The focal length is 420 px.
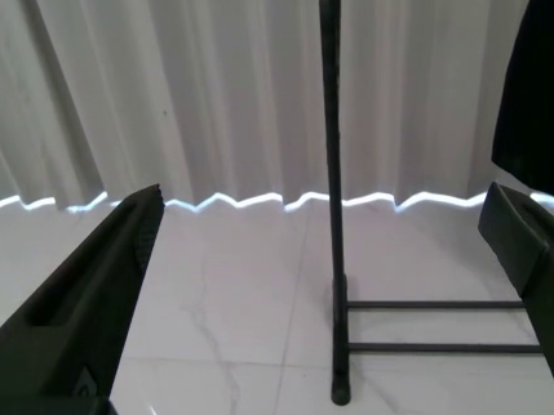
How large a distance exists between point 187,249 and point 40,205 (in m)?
0.74

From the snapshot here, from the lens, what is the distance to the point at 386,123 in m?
1.35

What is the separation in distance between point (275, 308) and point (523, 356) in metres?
0.59

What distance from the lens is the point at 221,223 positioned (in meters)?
1.44

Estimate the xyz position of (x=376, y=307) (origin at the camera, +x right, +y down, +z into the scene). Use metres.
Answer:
(0.258, 0.258, 1.060)

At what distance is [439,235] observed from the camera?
1290 mm

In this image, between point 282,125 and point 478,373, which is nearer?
point 478,373

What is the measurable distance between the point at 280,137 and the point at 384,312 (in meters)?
0.66

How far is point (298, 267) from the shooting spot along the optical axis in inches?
48.10

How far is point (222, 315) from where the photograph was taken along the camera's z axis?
1094 mm

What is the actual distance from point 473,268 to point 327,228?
0.46 metres

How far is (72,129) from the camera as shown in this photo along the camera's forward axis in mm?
1530

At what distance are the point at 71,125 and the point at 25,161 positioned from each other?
0.879ft

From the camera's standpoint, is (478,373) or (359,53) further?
(359,53)

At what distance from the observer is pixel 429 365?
2.964 ft

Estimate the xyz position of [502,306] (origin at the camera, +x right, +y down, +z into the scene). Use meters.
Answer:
(0.568, 0.248, 1.018)

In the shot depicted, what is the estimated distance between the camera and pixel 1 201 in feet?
5.61

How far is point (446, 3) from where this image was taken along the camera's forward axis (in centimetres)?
114.3

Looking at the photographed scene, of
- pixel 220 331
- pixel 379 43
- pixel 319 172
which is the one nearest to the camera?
pixel 220 331

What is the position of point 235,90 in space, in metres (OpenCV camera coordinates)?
(-0.129, -0.376, 1.350)

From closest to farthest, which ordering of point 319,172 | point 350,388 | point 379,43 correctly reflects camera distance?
point 350,388
point 379,43
point 319,172

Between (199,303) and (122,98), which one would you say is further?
(122,98)

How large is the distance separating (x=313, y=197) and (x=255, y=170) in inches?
9.06
